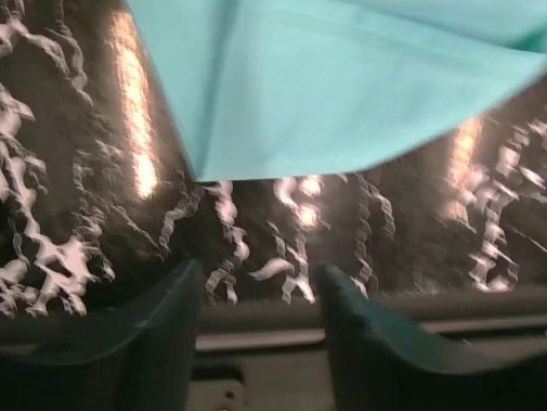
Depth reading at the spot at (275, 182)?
228 mm
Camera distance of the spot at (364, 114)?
208 mm
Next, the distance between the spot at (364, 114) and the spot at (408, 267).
105 mm
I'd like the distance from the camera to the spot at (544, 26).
202 mm
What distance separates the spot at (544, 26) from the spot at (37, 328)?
318 mm
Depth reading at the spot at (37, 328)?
250 mm
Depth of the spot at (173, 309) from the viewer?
102 mm
